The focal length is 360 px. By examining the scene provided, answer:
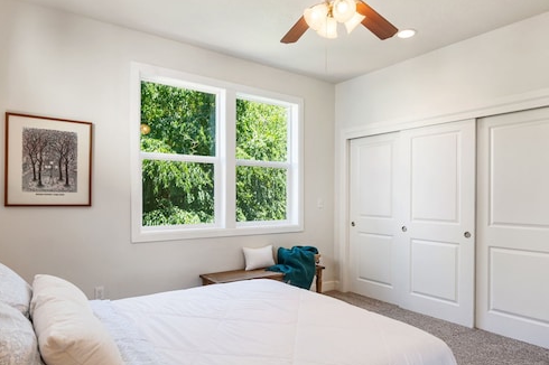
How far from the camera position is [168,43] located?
3.47 m

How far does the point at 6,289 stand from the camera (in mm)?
1368

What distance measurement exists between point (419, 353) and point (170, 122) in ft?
9.80

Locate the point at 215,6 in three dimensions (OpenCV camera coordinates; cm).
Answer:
(-45, -136, 285)

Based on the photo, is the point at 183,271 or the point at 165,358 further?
the point at 183,271

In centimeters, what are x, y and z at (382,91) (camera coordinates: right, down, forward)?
(124, -104, 414)

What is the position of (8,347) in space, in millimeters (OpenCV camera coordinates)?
(-695, 433, 933)

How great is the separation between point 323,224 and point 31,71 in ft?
11.0

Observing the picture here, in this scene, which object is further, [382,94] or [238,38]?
[382,94]

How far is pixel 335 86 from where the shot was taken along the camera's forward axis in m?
4.73

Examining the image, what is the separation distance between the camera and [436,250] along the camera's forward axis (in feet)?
11.8

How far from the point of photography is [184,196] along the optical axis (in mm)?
3654

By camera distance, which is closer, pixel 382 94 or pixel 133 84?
pixel 133 84

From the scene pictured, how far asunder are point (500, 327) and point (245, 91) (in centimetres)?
336

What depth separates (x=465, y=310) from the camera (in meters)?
3.32

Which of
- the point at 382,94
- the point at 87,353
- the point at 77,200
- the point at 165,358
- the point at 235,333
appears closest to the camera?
the point at 87,353

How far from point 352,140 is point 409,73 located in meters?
1.05

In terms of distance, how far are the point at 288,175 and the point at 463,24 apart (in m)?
2.34

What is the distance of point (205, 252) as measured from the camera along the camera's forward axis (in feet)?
11.9

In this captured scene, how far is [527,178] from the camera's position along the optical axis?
2995 millimetres

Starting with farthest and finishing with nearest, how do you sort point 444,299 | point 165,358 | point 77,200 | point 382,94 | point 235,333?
1. point 382,94
2. point 444,299
3. point 77,200
4. point 235,333
5. point 165,358

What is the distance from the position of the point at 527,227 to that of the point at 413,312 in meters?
1.40

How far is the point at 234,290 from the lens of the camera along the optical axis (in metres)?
2.30
